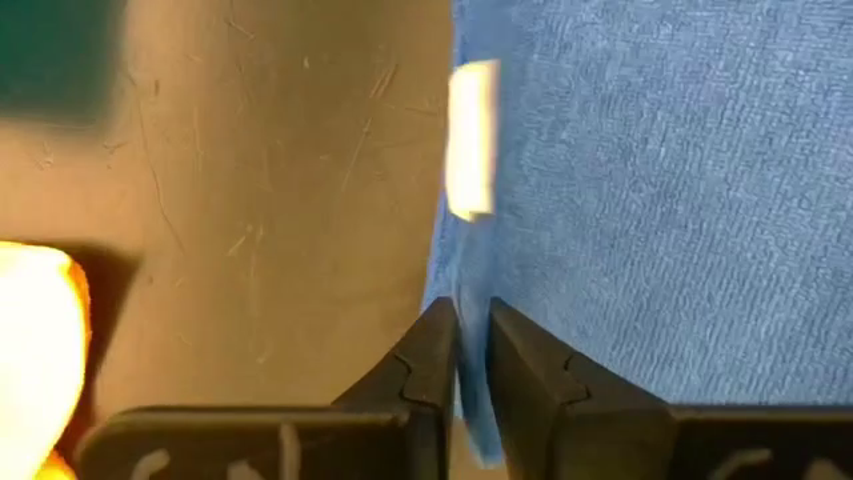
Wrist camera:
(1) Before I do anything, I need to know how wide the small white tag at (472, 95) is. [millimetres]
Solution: Probably around 14mm.
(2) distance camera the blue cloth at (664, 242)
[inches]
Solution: Roughly 4.5in from the viewpoint.
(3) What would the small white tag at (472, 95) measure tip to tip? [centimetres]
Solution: I'd put the small white tag at (472, 95) at 4.6cm.
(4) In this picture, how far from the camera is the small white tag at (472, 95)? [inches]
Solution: About 4.9in from the camera.
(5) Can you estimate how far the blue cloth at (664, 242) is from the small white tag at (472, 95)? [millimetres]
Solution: Close to 66mm.
